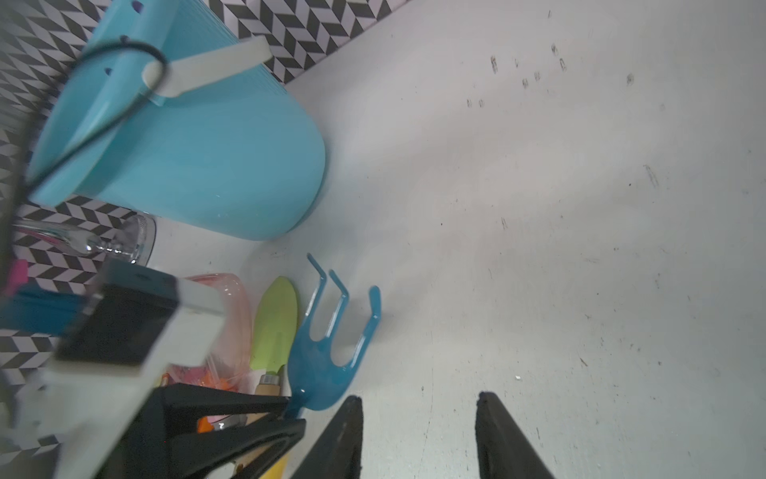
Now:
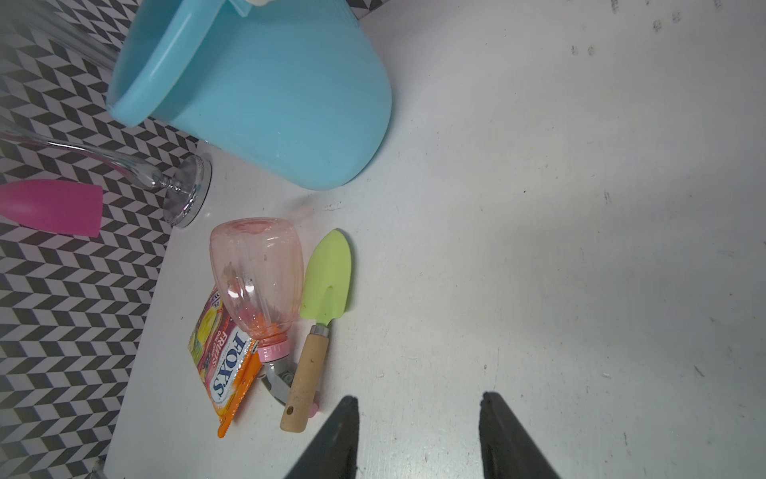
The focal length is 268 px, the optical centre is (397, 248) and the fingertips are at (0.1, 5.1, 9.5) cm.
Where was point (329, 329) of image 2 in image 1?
[279, 376]
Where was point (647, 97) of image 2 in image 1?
[524, 139]
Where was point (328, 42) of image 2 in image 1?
[252, 113]
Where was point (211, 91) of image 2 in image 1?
[137, 167]
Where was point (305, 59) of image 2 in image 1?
[230, 130]
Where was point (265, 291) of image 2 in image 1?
[211, 347]
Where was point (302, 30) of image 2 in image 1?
[225, 107]
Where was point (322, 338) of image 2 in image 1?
[273, 387]
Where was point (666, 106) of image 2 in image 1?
[538, 146]
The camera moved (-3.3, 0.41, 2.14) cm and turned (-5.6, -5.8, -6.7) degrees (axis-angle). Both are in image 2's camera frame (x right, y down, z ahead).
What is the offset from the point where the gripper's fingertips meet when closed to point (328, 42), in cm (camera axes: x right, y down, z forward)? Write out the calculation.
Same point in image 1: (252, 113)
Lens distortion: small
Corrected for the turn = (252, 113) rotated by (5.6, 5.8, 6.7) degrees = (296, 71)
Parallax in x = 296 - 328 = -32 px
Pixels from centre = 296 - 397 = -101 px
Depth = (focal length * move right - pixels from centre * move ahead) / parallax = (268 * (-3.3) - (-101) * 2.14) / (-32) = (-884.4 - (-216.14)) / (-32) = -668.26 / (-32) = 20.9 cm
Right of the camera ≈ -5.4 cm
Down from the camera ≈ -15.0 cm
Offset = (right, down, depth) - fingertips = (-5.4, -15.0, 20.9) - (0.1, 5.1, 9.5) = (-5.5, -20.1, 11.4) cm
Between the fingers? no
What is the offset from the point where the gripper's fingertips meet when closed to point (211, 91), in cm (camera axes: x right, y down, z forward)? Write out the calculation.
Same point in image 1: (137, 167)
Lens distortion: small, but non-square pixels can throw off triangulation
Estimated depth ≈ 17.9 cm
Right of the camera ≈ -12.5 cm
Down from the camera ≈ -9.8 cm
Offset = (right, down, depth) - fingertips = (-12.5, -9.8, 17.9) - (0.1, 5.1, 9.5) = (-12.6, -14.9, 8.4) cm
Between the fingers? no
